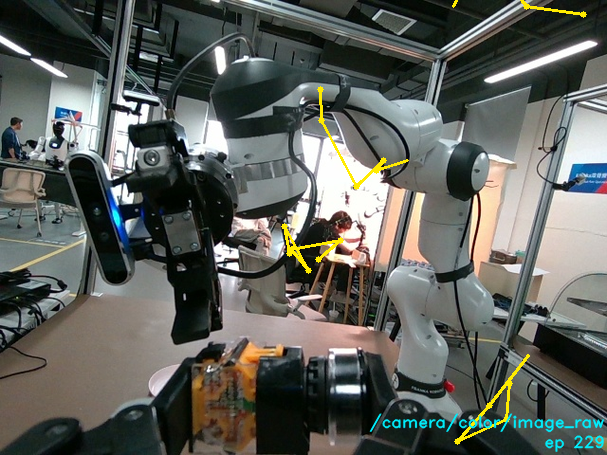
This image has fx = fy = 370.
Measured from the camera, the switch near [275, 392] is 12.4 cm away.
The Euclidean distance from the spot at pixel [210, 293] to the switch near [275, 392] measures 21.4 cm.
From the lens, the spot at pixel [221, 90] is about 41.2 cm away.
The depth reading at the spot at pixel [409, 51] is 144.7 cm.
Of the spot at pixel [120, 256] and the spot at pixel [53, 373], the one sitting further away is the spot at pixel [53, 373].
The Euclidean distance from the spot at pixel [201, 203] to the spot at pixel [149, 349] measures 90.0 cm.
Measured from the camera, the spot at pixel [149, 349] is 105.9 cm away.
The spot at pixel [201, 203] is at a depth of 32.1 cm.
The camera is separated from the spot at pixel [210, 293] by 32.4 cm.
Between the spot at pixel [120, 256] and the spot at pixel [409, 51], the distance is 146.8 cm.
